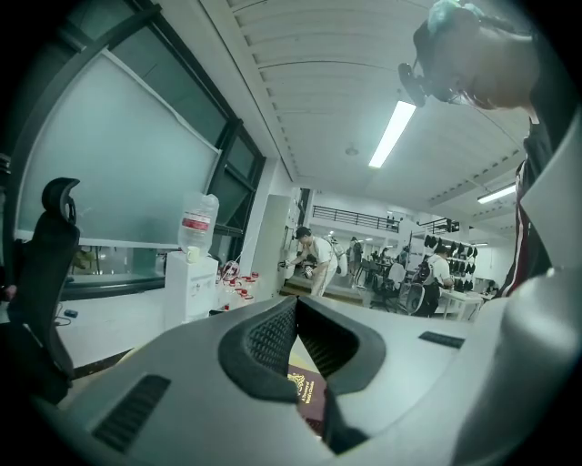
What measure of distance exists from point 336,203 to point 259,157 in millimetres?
4011

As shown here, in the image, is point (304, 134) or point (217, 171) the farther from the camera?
point (304, 134)

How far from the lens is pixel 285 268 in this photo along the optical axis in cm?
267.4

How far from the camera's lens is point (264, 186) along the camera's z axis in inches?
92.54

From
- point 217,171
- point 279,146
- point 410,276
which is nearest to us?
point 217,171

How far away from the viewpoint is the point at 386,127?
3.693 ft

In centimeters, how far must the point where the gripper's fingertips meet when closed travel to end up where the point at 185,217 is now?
104.0

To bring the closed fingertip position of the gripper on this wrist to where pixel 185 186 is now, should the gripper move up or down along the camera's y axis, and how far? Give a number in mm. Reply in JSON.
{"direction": "up", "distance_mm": 526}

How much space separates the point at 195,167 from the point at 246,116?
97.3 cm

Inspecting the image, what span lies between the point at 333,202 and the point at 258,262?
4.433 meters

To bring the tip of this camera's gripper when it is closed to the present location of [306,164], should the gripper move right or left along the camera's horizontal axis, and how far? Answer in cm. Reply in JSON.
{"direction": "right", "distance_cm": 28.0}

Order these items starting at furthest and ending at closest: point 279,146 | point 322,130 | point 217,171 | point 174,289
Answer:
1. point 279,146
2. point 322,130
3. point 217,171
4. point 174,289

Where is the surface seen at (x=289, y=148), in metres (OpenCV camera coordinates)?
(-0.085, -1.630, 2.472)

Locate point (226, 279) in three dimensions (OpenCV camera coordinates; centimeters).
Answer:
(-92.1, 66.5, 172.7)

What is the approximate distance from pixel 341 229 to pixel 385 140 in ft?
13.801

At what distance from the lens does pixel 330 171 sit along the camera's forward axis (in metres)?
2.945

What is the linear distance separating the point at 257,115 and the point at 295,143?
957 millimetres

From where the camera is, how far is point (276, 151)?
2.264 metres

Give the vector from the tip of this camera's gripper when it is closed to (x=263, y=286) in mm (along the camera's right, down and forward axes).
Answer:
(-505, 834, 2005)

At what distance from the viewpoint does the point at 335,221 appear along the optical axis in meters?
5.396

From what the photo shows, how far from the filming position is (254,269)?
217.9 centimetres

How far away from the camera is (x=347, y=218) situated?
209.75 inches

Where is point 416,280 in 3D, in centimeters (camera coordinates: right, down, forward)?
(268.0, 108.4, 234.4)

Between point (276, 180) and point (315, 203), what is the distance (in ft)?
11.016

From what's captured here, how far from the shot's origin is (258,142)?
2018mm

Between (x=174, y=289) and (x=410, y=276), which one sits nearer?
(x=174, y=289)

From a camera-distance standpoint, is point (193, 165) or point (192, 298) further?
point (193, 165)
